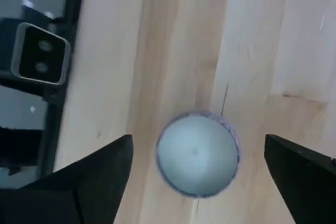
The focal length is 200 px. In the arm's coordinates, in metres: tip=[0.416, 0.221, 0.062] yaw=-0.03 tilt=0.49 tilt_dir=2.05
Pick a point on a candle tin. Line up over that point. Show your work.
Candle tin: at (198, 162)
Spot straight below the gripper: (211, 141)
Error right in the picture ≈ -0.010 m
Error up in the picture ≈ -0.014 m
Picture right, in the arm's axes = (cos(yaw), sin(yaw)) = (cos(-0.03), sin(-0.03)) = (1.000, -0.030)
Picture up, in the arm's axes = (-sin(yaw), cos(yaw)) = (0.030, 1.000)
Move = error right × picture right + error up × picture up = -0.010 × (1.000, -0.030) + (-0.014) × (0.030, 1.000) = (-0.010, -0.014) m
Goal = tip + move = (0.416, 0.221) + (-0.010, -0.014) = (0.406, 0.207) m
Length of the move = √((-0.010)² + (-0.014)²) = 0.017 m
Lined up before moving (within 0.02 m)? 0.017 < 0.02, so yes
